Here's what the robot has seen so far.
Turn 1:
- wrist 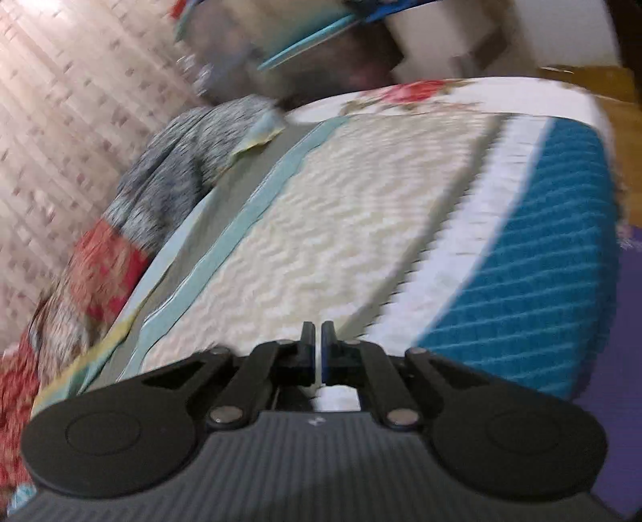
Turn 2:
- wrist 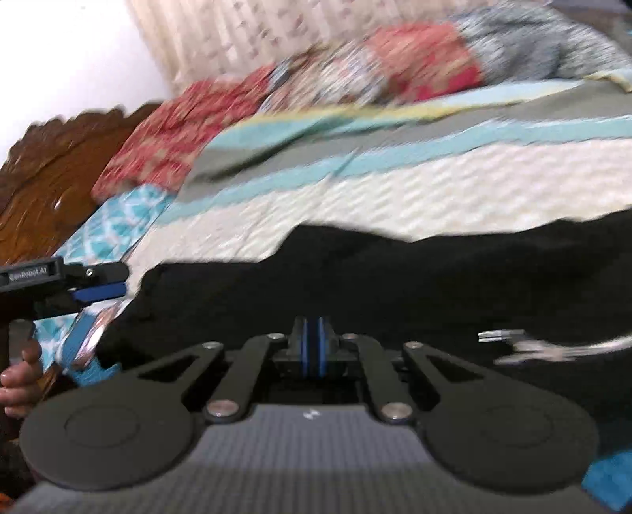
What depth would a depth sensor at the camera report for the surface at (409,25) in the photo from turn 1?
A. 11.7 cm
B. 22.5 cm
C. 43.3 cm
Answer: C
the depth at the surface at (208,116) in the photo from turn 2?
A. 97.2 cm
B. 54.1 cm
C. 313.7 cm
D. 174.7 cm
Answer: A
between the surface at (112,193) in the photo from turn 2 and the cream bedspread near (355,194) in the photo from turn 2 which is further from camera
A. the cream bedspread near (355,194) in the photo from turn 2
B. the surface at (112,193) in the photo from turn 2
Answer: B
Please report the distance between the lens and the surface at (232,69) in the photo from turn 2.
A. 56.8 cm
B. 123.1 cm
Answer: B
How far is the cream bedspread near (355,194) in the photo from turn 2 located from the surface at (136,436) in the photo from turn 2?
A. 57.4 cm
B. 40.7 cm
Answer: B
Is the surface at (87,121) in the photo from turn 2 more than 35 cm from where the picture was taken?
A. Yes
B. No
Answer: A
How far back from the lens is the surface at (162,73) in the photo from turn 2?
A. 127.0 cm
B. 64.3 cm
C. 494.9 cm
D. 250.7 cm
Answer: A
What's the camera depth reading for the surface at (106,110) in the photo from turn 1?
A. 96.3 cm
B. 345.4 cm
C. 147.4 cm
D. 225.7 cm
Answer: A
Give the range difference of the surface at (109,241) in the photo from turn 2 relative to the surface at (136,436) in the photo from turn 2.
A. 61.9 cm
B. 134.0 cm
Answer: A
